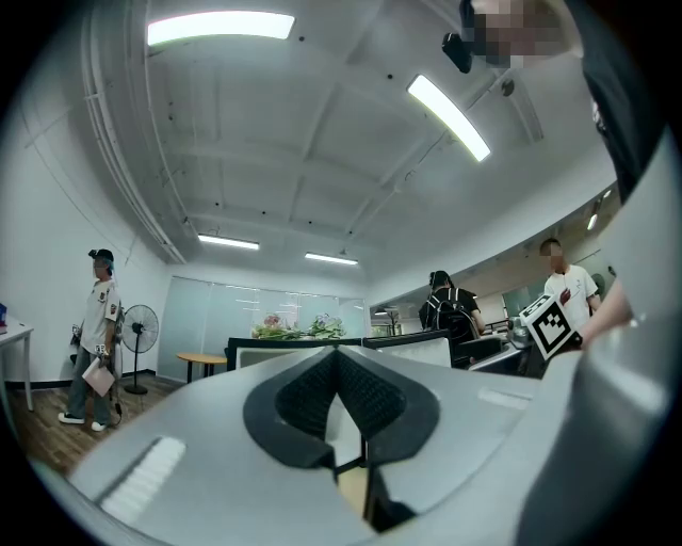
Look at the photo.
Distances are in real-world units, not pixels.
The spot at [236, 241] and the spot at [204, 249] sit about 1.91 m from each other.
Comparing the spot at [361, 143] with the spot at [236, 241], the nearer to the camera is the spot at [361, 143].
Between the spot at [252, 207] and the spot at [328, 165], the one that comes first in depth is the spot at [328, 165].
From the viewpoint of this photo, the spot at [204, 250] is 3.67 m away.
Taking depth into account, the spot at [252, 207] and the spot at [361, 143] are 2.68 m apart.
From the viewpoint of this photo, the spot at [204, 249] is 3.68 m away.
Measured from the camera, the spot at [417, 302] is 5.13 m away.
